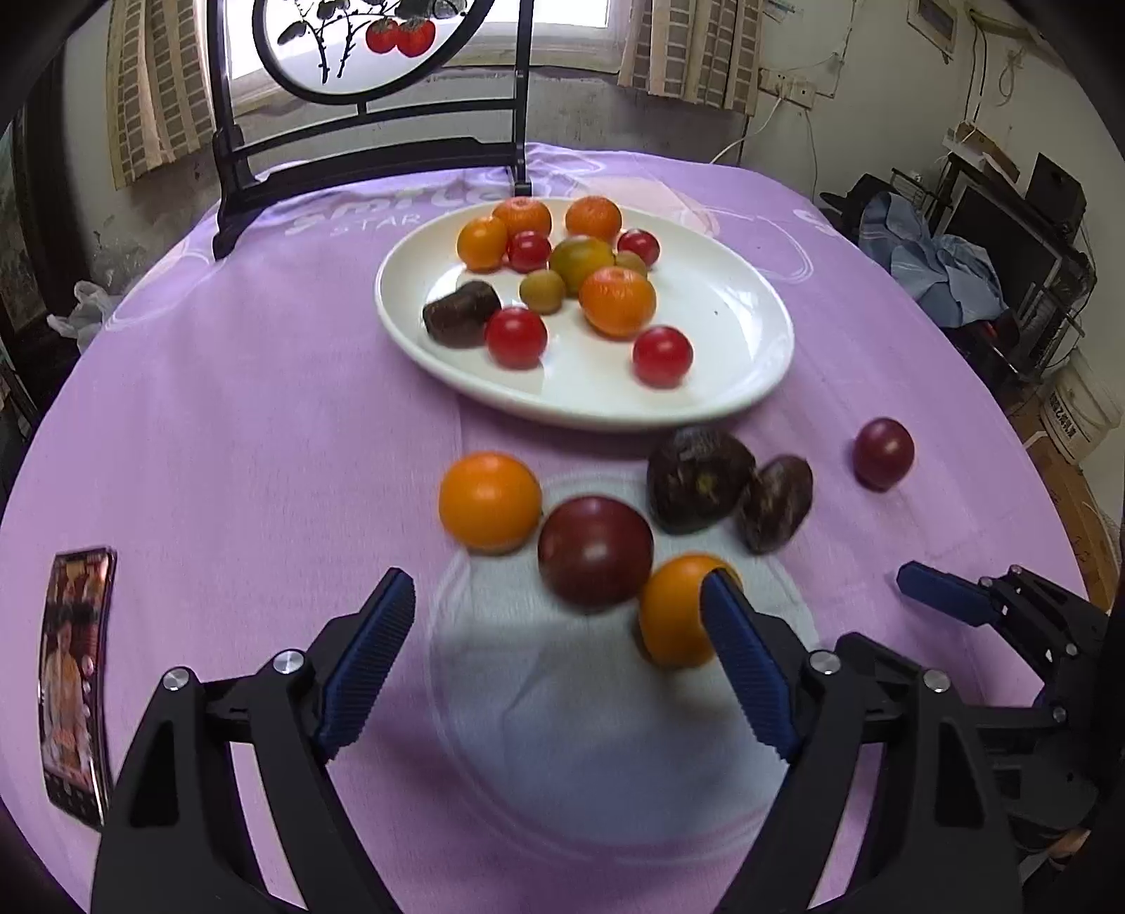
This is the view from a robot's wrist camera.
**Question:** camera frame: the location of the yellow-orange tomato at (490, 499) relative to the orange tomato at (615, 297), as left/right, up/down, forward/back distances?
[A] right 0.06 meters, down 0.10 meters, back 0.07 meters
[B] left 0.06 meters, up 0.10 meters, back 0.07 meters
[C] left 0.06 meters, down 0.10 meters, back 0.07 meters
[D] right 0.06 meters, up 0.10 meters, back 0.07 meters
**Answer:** C

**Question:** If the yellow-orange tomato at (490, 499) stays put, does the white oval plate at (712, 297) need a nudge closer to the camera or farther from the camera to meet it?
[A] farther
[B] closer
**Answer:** B

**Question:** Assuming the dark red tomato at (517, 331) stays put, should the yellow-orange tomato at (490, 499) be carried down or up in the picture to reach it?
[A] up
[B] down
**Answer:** A

